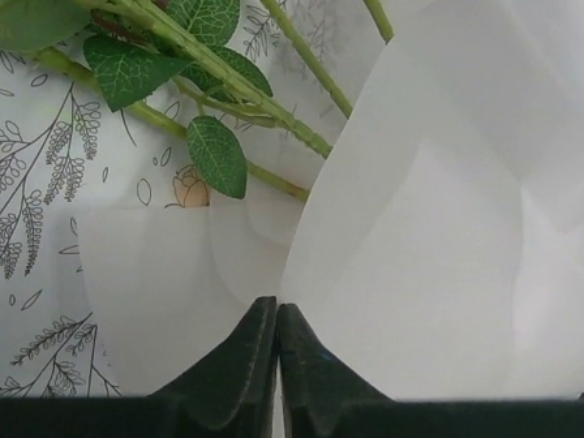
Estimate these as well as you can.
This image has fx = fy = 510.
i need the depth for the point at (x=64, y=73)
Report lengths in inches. 6.4
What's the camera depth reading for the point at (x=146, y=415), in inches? 1.3
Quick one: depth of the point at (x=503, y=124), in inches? 8.0
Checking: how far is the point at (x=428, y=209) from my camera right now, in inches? 7.5
